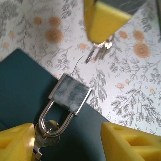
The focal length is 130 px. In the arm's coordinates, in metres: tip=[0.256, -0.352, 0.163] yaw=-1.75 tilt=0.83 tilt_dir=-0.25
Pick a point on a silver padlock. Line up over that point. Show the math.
Silver padlock: pixel (70, 95)
Where the gripper would land: (67, 128)
Gap right in the image ≈ 0.003 m
Gap up in the image ≈ 0.025 m
Image right, in the arm's axes = (cos(yaw), sin(yaw)) = (cos(-1.75), sin(-1.75)) = (-0.178, -0.984)
Image up, in the arm's axes = (-sin(yaw), cos(yaw)) = (0.984, -0.178)
Move = gap right × image right + gap up × image up = 0.003 × (-0.178, -0.984) + 0.025 × (0.984, -0.178) = (0.024, -0.007) m
New position = tip + move = (0.256, -0.352) + (0.024, -0.007) = (0.280, -0.359) m
Distance to move = √(0.024² + (-0.007)²) = 0.025 m
Lined up to begin with (within 0.02 m)? 0.025 ≥ 0.02, so no
